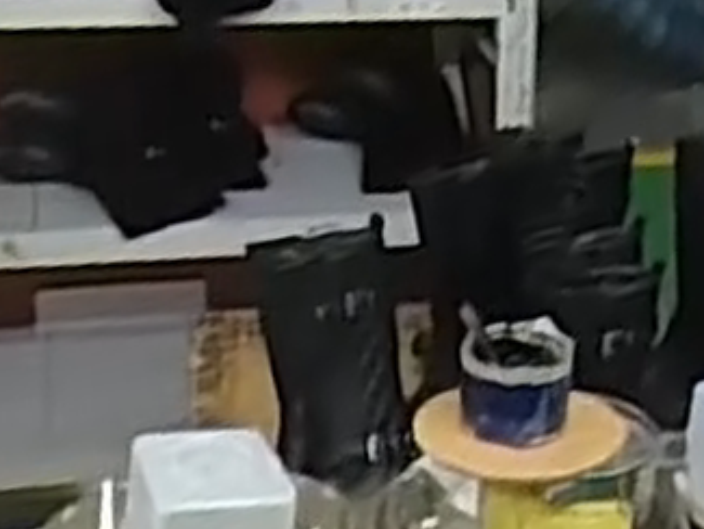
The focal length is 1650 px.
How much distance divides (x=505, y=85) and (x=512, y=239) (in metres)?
0.736

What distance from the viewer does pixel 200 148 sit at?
2487 mm

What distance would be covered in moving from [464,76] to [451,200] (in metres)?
1.044

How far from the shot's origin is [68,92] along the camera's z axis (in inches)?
100.48

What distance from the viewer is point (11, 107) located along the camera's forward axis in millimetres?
2596

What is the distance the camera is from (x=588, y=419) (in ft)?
4.234

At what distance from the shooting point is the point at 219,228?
2.294 metres

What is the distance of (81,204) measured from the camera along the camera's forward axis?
2.498 metres

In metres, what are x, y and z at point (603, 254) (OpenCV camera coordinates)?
(0.243, -0.009, 1.584)

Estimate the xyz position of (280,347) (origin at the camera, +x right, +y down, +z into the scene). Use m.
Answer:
(-0.066, 0.078, 1.563)

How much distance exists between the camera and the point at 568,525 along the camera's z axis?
1247 mm

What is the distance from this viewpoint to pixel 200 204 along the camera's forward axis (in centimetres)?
248.5

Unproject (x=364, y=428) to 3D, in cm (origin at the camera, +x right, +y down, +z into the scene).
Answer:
(1.3, 15.4, 157.3)

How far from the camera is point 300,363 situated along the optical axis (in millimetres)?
1568

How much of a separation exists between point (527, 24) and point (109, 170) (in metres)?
0.677
